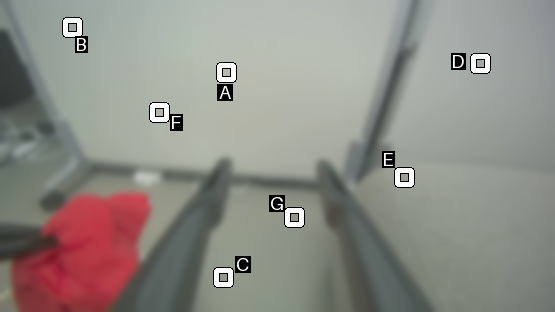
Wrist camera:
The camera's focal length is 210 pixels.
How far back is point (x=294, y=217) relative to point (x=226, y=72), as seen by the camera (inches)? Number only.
4.9

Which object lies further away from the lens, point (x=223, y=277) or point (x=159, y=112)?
point (x=159, y=112)

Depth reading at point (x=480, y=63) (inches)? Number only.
19.1

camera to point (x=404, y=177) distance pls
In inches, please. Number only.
12.3

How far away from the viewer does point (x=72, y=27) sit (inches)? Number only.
20.3

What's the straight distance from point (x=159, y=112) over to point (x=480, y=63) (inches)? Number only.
34.0

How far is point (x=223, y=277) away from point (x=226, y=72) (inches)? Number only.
20.3

